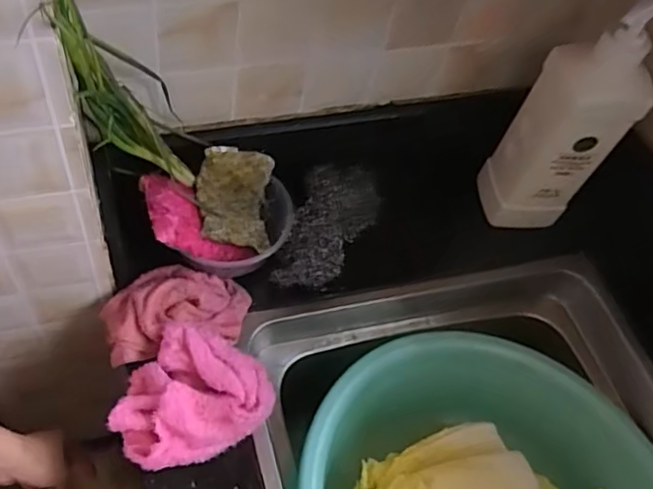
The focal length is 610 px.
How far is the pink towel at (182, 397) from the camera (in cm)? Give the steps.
Endpoints: (237, 347), (141, 469)
True size ≈ 14.3 cm
Size in the image = √((237 - 141)² + (469 - 347)²) = 155 px
Depth = focal length × true size / size in the image = 610 × 14.3 / 155 = 56.3 cm
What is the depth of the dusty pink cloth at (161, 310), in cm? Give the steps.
Endpoints: (105, 329), (249, 296)
True size ≈ 15.1 cm
Size in the image = √((249 - 105)² + (329 - 296)²) = 148 px
Depth = focal length × true size / size in the image = 610 × 15.1 / 148 = 62.2 cm
